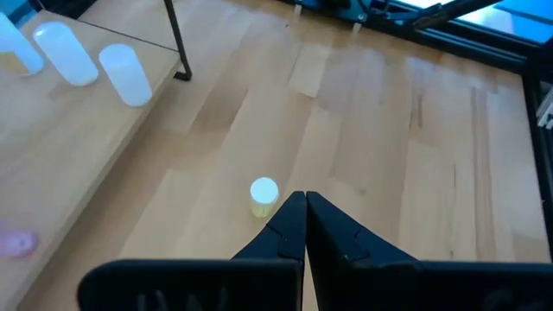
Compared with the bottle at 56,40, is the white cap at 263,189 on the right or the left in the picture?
Right.
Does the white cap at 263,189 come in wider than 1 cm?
Yes.
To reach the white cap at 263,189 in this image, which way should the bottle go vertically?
Down.
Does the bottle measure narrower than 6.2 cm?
Yes.
